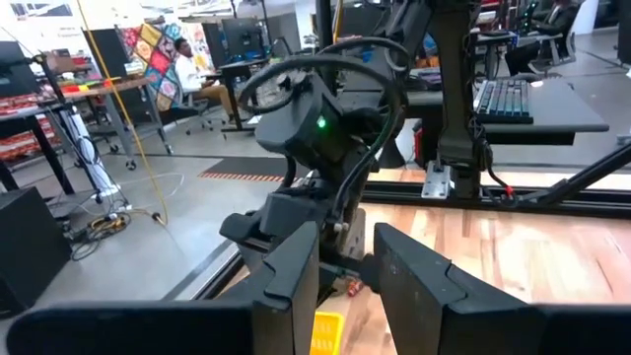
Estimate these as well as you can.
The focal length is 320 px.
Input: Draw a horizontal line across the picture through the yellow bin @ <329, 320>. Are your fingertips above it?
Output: yes
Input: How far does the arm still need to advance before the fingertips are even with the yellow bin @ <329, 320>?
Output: 0.201 meters
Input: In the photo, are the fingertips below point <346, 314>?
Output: no
